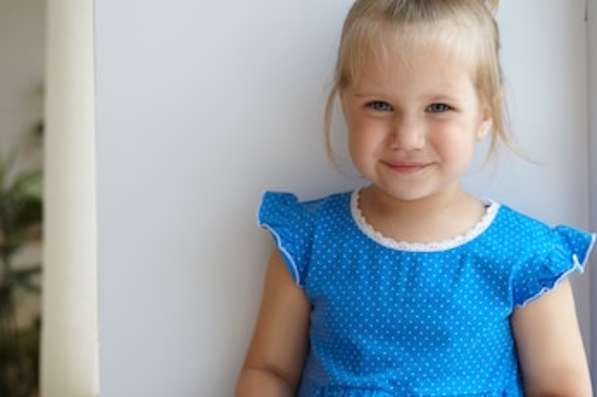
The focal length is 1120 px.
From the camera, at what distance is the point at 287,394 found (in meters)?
1.36

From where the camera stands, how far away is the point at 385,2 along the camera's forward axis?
1.24m

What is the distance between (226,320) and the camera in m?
1.44

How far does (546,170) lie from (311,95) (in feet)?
1.03

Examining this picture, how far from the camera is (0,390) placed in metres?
4.44

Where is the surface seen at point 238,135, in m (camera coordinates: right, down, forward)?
(-0.08, -0.08, 1.43)

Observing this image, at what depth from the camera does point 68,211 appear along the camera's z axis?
7.97ft

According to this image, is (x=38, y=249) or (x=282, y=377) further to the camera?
(x=38, y=249)

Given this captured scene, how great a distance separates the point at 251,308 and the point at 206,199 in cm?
15

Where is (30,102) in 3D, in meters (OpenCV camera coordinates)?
(-2.11, -0.75, 8.71)

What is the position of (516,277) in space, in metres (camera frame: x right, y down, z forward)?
(0.25, 0.09, 1.28)

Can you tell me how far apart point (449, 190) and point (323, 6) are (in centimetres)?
30

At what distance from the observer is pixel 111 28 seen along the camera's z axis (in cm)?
142

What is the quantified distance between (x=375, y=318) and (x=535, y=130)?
13.5 inches

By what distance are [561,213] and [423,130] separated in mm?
296

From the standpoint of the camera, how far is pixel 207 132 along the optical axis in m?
1.43

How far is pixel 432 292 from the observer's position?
128 centimetres

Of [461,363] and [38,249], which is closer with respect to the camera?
[461,363]

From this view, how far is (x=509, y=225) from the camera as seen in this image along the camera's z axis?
1.31 meters

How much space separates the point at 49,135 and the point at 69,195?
187 mm

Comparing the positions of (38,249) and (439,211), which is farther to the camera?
(38,249)
